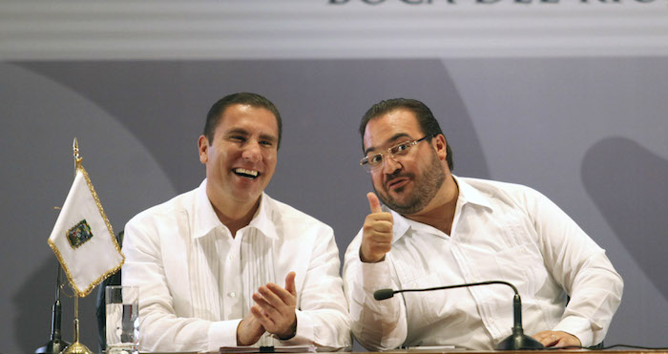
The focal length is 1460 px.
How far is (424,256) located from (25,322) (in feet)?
7.14

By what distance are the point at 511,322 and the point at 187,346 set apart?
4.90ft

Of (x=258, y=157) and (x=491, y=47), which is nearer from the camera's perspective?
(x=258, y=157)

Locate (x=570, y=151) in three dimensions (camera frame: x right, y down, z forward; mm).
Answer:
(1254, -137, 7777)

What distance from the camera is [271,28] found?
310 inches

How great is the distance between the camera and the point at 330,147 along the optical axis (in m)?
7.79

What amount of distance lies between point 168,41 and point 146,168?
71cm

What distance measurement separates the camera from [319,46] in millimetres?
7906

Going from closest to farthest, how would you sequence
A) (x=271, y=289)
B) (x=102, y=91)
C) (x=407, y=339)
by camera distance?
(x=271, y=289) → (x=407, y=339) → (x=102, y=91)

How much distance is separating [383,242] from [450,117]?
2249 millimetres

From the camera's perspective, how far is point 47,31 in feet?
25.5

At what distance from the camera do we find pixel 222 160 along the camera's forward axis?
6.64 metres

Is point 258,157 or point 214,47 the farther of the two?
point 214,47

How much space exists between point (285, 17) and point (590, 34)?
1.65 metres

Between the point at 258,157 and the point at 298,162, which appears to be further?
the point at 298,162

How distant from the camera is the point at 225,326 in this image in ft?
18.7

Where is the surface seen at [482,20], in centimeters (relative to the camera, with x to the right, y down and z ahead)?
(80, -85, 792)

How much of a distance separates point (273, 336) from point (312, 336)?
0.18 meters

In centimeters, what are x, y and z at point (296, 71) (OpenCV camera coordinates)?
(-20, -57, 785)

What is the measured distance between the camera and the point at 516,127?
308 inches

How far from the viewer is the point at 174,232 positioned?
21.3ft

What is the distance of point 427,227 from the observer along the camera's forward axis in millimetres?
6746

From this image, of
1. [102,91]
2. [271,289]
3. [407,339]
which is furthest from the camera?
[102,91]
